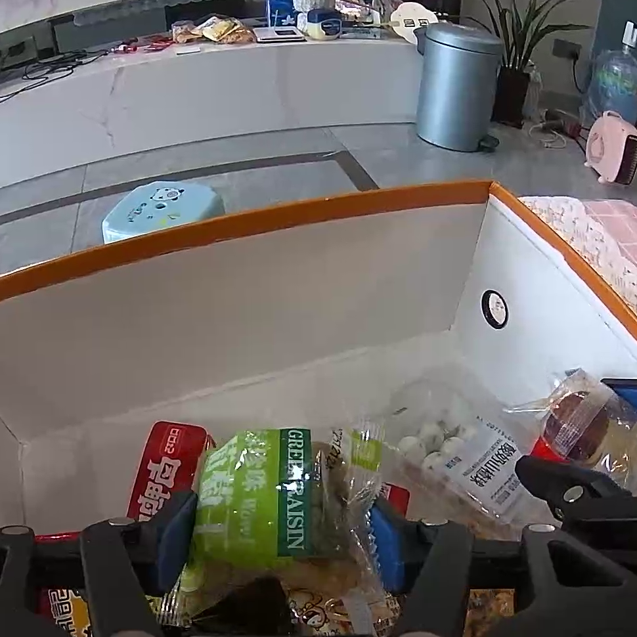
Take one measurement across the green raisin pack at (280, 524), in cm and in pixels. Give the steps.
Physical span ≈ 4.2 cm
Edge pixels: (279, 428), (282, 579)
Span in the image = √((282 − 279)² + (579 − 428)²) = 151 px
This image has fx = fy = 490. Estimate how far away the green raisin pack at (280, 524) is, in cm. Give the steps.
Depth = focal length × physical span / span in the image = 490 × 4.2 / 151 = 13.6 cm
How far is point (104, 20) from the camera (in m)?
1.21
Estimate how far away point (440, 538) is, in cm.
9.3
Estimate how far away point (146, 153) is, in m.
1.34
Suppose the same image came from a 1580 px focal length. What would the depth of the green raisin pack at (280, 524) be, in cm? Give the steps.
Depth = focal length × physical span / span in the image = 1580 × 4.2 / 151 = 43.9 cm
